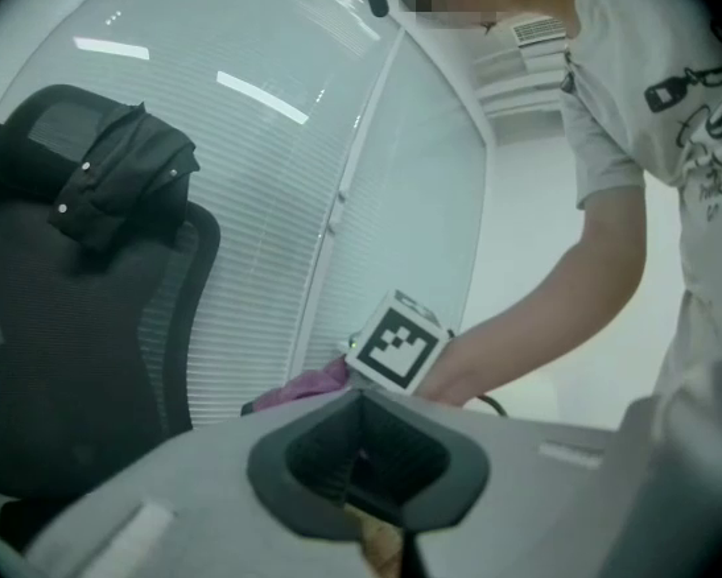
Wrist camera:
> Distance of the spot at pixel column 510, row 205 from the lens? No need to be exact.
The depth is 1316 mm.
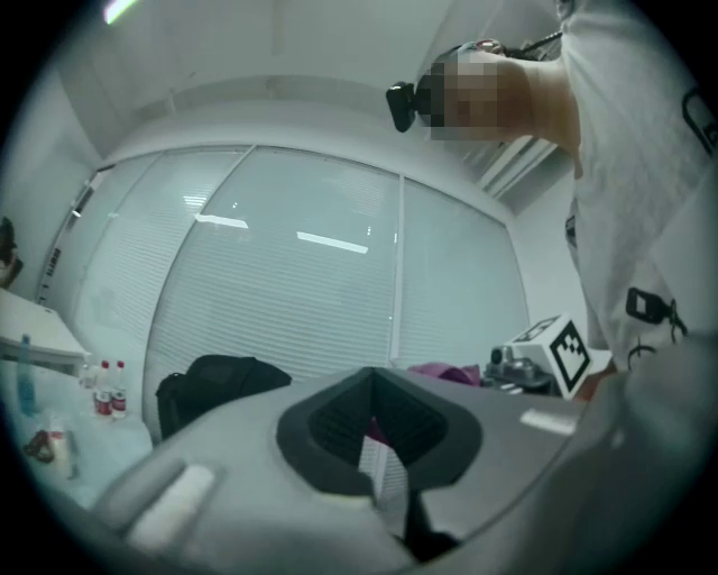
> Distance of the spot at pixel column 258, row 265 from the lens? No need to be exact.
The depth is 683 mm.
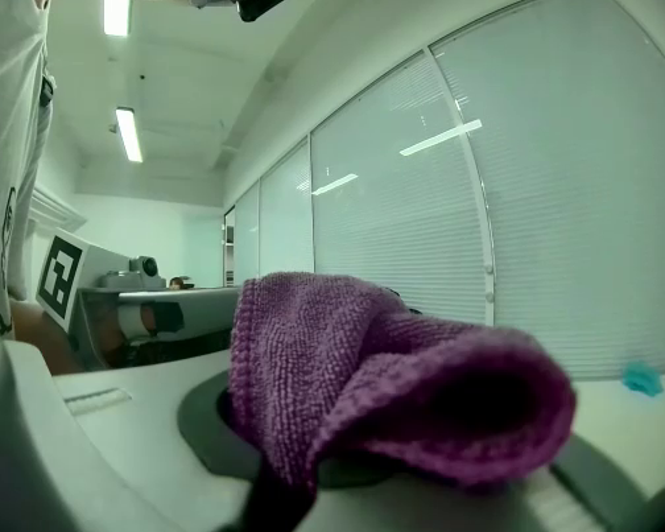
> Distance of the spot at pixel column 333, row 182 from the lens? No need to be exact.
The depth is 1350 mm.
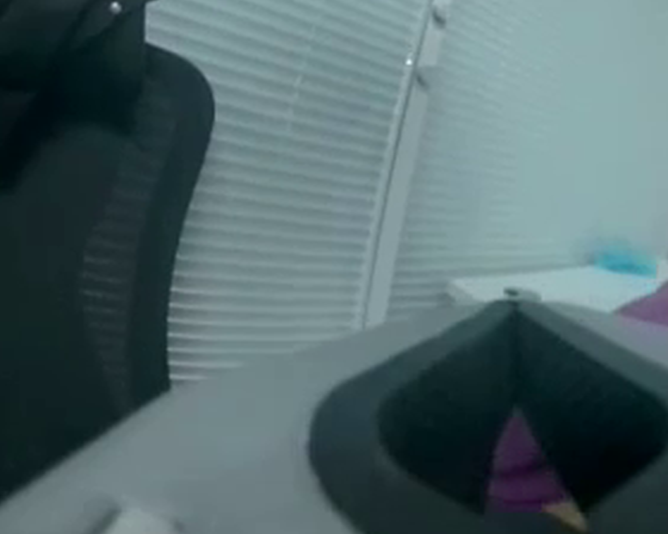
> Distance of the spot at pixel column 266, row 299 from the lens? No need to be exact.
The depth is 580 mm.
